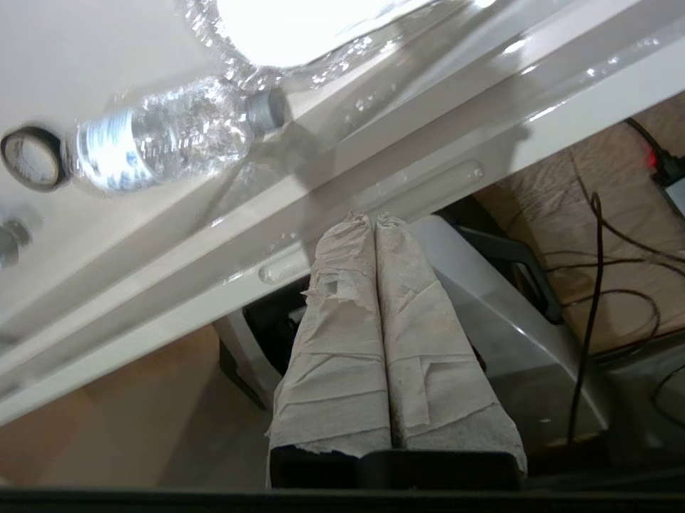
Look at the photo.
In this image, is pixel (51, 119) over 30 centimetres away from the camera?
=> yes
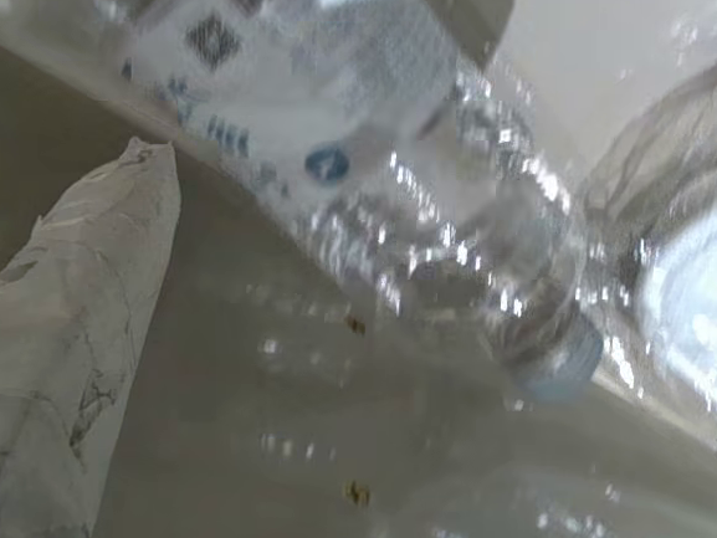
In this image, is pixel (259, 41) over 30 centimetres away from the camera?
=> no
